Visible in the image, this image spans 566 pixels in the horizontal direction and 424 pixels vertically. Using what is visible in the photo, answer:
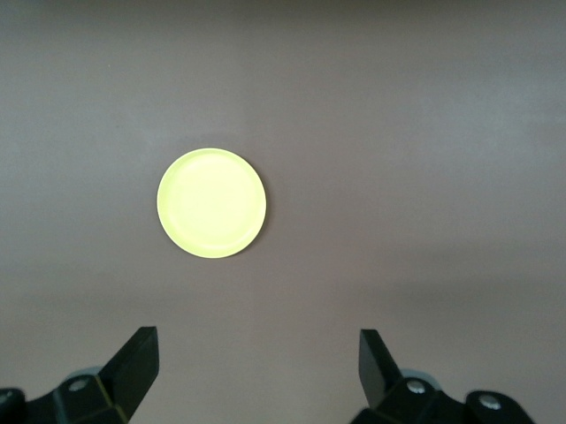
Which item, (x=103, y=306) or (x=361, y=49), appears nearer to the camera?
(x=361, y=49)

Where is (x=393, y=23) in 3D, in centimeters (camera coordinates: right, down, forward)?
(17.5, -30.9, 55.1)

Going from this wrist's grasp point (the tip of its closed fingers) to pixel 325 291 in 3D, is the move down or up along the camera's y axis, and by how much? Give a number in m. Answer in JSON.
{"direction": "down", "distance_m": 0.076}

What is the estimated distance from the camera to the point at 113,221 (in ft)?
1.965

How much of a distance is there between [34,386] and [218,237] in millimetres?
450

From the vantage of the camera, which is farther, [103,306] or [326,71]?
[103,306]

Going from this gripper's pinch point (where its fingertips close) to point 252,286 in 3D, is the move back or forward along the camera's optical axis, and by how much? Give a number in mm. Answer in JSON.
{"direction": "forward", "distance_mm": 432}

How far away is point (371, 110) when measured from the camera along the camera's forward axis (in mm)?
565

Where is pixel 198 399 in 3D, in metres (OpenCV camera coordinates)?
(-0.157, 0.339, 0.616)

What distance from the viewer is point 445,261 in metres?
0.577

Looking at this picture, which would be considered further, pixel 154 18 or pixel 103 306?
pixel 103 306

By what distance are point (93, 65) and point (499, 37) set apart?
2.210ft

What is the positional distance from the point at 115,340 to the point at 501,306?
0.683 m

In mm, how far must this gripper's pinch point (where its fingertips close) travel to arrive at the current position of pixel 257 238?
429

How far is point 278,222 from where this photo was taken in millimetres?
587

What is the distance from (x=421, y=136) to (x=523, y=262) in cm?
27.6

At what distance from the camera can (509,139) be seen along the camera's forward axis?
558 millimetres

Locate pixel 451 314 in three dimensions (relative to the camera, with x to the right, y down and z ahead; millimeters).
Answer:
(285, 173, 583)

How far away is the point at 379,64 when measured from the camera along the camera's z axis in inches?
21.96

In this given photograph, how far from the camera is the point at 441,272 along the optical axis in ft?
1.900

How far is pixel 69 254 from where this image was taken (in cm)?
60.7

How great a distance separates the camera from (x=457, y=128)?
1.839 feet

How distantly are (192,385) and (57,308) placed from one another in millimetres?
283

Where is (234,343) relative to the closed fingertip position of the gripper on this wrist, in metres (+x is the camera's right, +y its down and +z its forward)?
(-0.079, 0.171, 0.441)

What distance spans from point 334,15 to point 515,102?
0.327 metres
